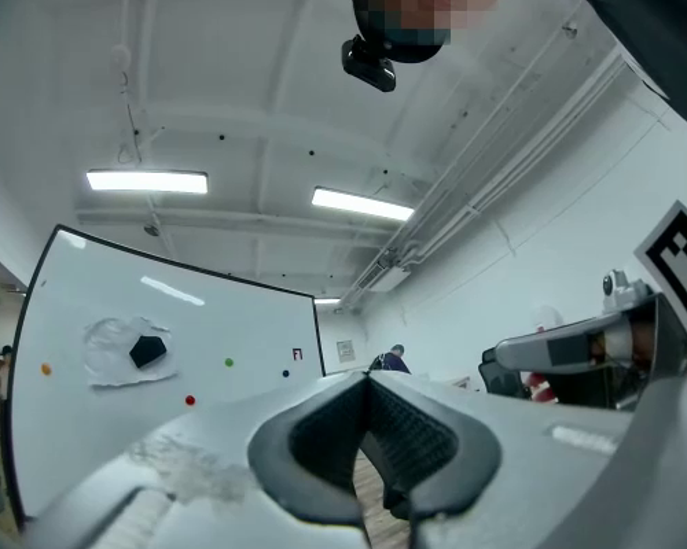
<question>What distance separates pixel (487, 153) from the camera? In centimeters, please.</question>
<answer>The depth is 217.0 centimeters.</answer>
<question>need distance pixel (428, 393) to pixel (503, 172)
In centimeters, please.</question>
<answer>Close to 295.4 centimeters.</answer>
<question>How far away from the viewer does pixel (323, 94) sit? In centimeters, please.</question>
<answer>I'd estimate 178.3 centimeters.</answer>
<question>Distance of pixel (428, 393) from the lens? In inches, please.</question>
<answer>Approximately 3.0 inches.</answer>
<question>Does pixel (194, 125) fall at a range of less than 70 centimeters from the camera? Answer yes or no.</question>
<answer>No</answer>
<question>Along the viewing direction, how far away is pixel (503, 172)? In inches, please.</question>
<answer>Estimated at 76.2 inches.</answer>
